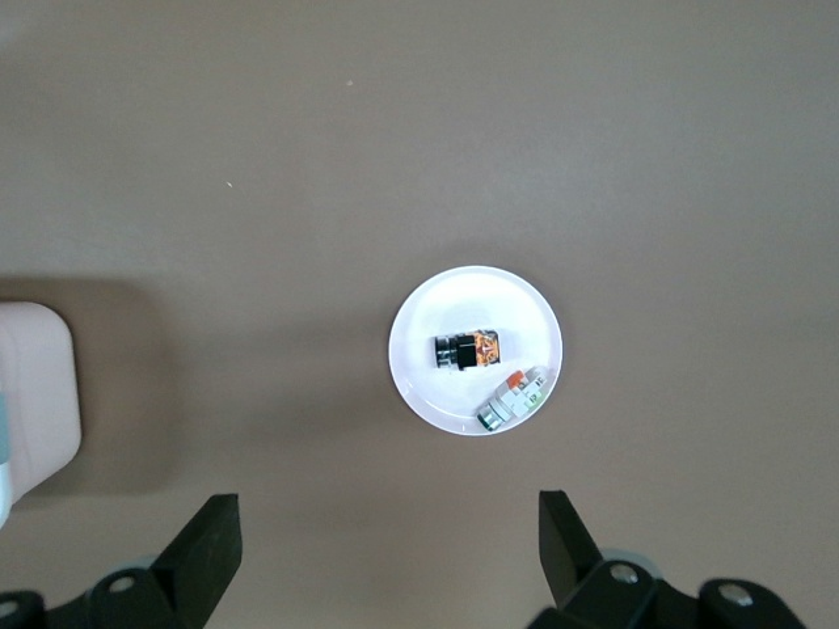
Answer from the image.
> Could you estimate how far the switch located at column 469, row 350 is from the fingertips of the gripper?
380 mm
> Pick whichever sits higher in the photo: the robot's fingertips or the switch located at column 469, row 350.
the switch located at column 469, row 350
